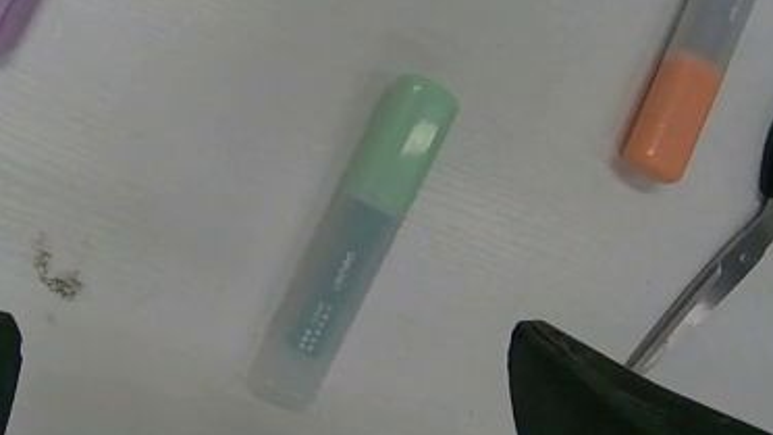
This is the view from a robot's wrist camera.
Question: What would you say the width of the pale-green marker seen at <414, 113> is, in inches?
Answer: 0.9 in

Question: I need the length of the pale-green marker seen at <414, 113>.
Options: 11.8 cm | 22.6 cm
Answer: 11.8 cm

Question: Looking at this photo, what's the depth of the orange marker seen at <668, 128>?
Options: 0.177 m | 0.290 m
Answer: 0.290 m

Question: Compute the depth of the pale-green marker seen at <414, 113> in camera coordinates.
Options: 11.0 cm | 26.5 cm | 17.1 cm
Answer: 26.5 cm

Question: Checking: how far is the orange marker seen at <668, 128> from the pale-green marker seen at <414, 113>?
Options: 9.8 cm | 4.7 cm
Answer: 9.8 cm

